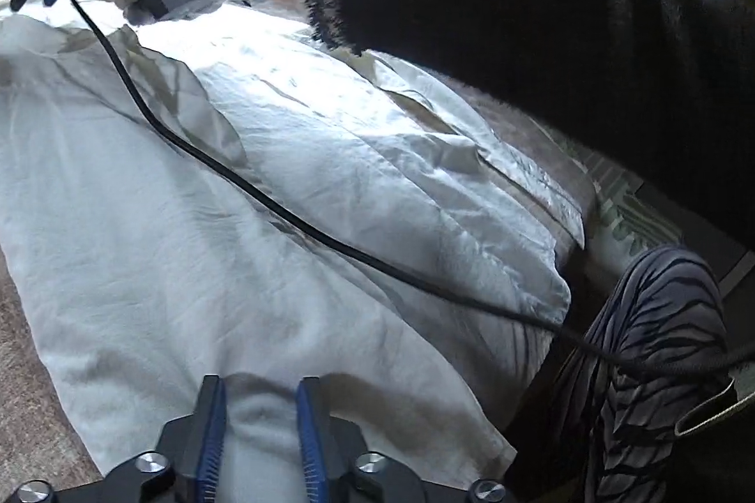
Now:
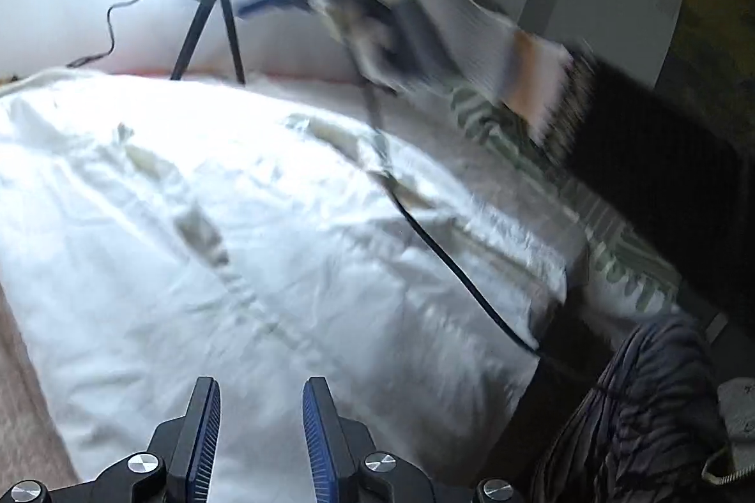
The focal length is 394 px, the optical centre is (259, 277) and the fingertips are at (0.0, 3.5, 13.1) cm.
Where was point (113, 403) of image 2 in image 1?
[116, 326]
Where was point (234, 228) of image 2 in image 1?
[252, 130]
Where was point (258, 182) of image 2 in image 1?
[274, 88]
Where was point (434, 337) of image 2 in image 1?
[471, 262]
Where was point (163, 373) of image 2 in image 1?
[178, 288]
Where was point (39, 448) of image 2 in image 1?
[19, 384]
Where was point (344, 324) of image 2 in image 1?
[381, 238]
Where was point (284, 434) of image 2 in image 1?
[326, 363]
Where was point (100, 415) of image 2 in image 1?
[99, 341]
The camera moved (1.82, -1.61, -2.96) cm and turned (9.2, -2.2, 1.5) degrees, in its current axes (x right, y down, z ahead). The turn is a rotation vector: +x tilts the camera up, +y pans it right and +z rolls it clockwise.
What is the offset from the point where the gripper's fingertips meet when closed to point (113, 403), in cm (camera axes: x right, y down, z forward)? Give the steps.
In image 1: (116, 326)
Lens distortion: too large to triangulate
Depth by eye ≈ 14.9 cm
Right of the camera ≈ -6.1 cm
Down from the camera ≈ 5.2 cm
From the fingertips = (right, down, depth) - fingertips = (-6.1, 5.2, 14.9) - (0.0, 3.5, 13.1) = (-6.1, 1.7, 1.8) cm
Is that point where the fingertips would close? no
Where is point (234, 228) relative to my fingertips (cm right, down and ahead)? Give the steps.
In image 1: (252, 130)
Lens distortion: small
Corrected for the turn = (252, 130) rotated by (-9.2, 2.2, -1.5) degrees = (264, 199)
Parallax in x = 264 - 234 = 30 px
Pixels from centre = 264 - 259 = 5 px
Depth = (focal length · move right - pixels from centre · move ahead) / parallax = (394 · 1.82 - 5 · (-2.96)) / 30 = (717.08 - (-14.8)) / 30 = 731.88 / 30 = 24.4 cm
Right of the camera = (x - centre x) · depth / focal length = (234 - 259) · 24.4 / 394 = -1.5 cm
Down from the camera = (y - centre y) · depth / focal length = (228 - 277) · 24.4 / 394 = -3.0 cm
From the fingertips = (right, down, depth) - fingertips = (-1.5, -3.0, 24.4) - (0.0, 3.5, 13.1) = (-1.5, -6.5, 11.3) cm
Is that point where the fingertips would close? no
